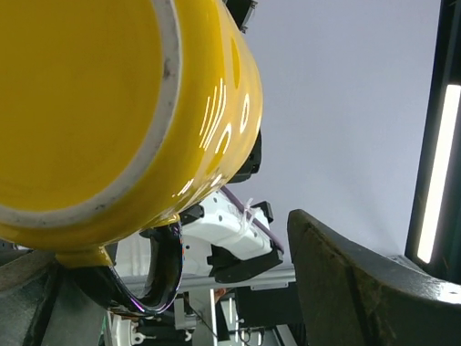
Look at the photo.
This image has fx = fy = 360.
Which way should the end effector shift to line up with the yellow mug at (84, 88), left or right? Left!
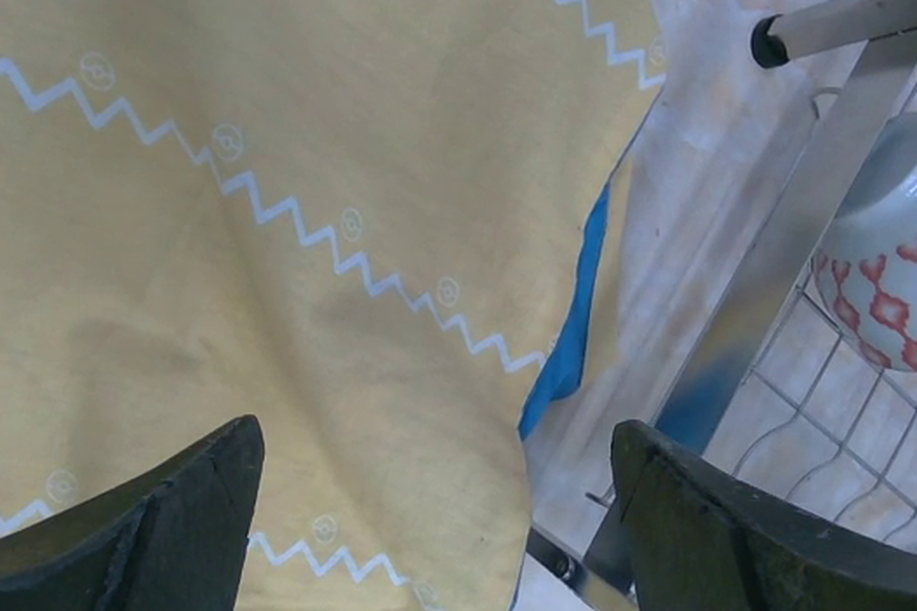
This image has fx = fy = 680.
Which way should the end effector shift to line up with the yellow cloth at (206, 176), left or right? Left!
